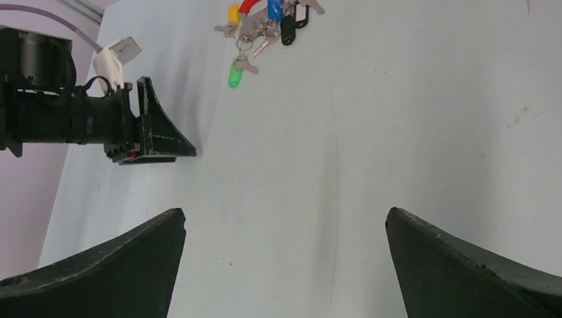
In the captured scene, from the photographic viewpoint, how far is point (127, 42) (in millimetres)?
466

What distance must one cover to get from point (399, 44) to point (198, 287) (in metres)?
0.383

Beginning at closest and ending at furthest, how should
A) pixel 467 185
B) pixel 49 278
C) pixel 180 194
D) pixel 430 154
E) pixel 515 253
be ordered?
pixel 49 278 < pixel 515 253 < pixel 467 185 < pixel 430 154 < pixel 180 194

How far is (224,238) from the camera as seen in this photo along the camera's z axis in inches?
17.90

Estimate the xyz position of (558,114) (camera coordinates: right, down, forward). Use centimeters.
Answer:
(22.5, -3.6, 28.2)

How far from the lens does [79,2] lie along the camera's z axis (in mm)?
886

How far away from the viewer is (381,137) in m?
0.367

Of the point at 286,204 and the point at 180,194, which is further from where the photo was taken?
the point at 180,194

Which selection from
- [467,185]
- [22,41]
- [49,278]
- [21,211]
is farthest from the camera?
[21,211]

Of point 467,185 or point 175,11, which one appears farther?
point 175,11

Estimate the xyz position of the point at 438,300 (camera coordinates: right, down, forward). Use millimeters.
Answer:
(45, 40, 98)

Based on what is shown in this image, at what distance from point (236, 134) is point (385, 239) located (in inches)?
9.89

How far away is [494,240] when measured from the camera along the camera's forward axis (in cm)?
28.4

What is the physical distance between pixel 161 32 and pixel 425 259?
703 mm

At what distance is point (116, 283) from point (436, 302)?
0.088 metres

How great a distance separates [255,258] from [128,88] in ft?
0.857

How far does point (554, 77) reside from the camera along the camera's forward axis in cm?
29.2

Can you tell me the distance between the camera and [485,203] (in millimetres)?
295

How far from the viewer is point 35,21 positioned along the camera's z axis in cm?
82.5

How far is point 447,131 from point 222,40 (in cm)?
38.4

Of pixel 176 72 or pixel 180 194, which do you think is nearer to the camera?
pixel 180 194

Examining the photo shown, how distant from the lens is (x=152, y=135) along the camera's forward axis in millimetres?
456

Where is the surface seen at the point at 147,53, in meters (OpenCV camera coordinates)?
(-0.260, -0.206, 0.704)
